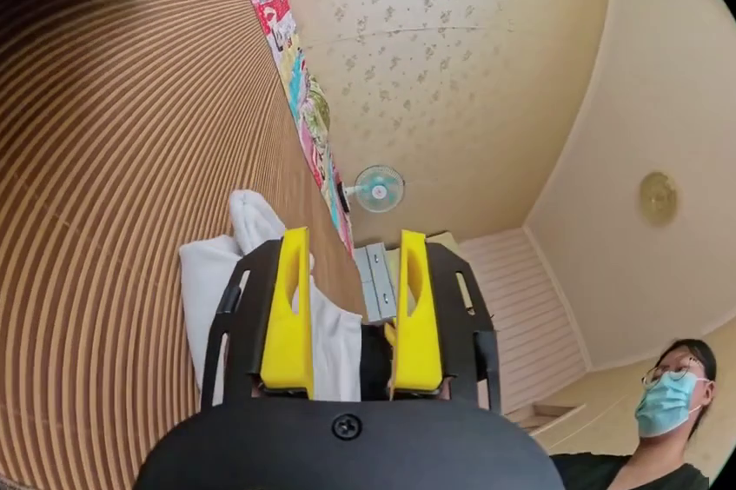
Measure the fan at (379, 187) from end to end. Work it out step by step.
True size: about 39.6 cm
Endpoints: (361, 206), (396, 171)
Size in pixels = sqrt((396 - 361)^2 + (206 - 171)^2) = 49 px
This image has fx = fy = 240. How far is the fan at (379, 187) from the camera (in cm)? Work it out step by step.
Distance = focal length * true size / size in pixels = 240 * 39.6 / 49 = 194.0 cm
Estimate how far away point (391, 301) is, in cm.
258.6
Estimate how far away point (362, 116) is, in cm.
170.2
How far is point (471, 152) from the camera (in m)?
2.155
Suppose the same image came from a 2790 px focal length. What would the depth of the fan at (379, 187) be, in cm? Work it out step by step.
Distance = focal length * true size / size in pixels = 2790 * 39.6 / 49 = 2254.8 cm
